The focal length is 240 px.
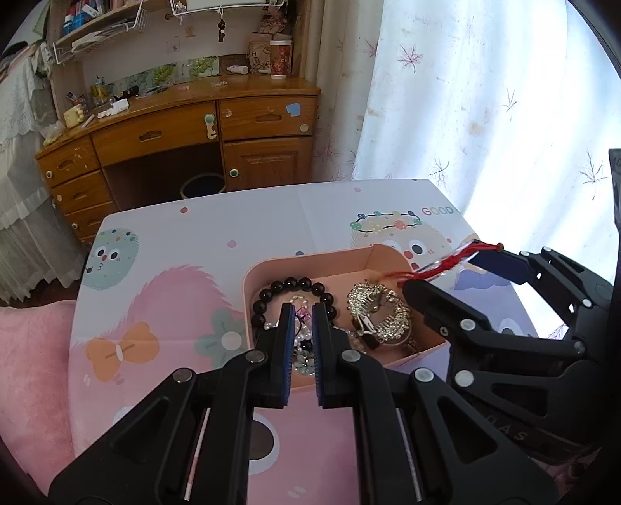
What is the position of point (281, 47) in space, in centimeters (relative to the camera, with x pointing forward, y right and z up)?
(69.0, -8.7, 75.7)

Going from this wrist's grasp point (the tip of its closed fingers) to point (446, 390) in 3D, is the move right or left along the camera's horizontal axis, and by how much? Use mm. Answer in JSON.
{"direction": "right", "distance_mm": 41}

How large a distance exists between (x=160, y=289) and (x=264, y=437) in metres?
0.205

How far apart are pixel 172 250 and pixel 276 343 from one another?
0.889 ft

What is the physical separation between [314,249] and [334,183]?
162mm

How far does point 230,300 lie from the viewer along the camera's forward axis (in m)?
0.253

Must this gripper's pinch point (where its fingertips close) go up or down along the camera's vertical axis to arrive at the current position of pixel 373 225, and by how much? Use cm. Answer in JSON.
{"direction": "up", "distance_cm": 6.1}

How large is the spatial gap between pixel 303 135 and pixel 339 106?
0.718 ft

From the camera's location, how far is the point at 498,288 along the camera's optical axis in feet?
0.936

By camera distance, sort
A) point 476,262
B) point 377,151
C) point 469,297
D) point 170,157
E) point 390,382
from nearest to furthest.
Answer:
point 390,382, point 476,262, point 469,297, point 377,151, point 170,157

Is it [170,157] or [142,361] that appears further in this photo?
[170,157]

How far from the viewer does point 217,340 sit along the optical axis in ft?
0.721

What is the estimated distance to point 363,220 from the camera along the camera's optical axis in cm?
35.7

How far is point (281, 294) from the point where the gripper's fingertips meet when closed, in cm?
13.4

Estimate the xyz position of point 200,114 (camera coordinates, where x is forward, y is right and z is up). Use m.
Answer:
(0.640, -0.338, 0.420)

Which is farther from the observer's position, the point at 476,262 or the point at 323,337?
the point at 476,262

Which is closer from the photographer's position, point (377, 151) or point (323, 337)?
point (323, 337)

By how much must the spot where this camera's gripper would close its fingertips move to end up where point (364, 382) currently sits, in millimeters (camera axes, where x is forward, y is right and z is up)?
(-73, 17, -4)

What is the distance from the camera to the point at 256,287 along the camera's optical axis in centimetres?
24.4

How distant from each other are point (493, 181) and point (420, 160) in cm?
21.3

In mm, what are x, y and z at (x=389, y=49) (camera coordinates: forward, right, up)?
(352, 177, 404)

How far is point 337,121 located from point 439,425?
0.748 m

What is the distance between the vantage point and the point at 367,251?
0.265 meters

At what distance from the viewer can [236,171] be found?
845mm

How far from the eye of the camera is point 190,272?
27.1 centimetres

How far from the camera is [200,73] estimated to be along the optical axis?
2.973ft

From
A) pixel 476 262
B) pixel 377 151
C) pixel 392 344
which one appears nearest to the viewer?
pixel 476 262
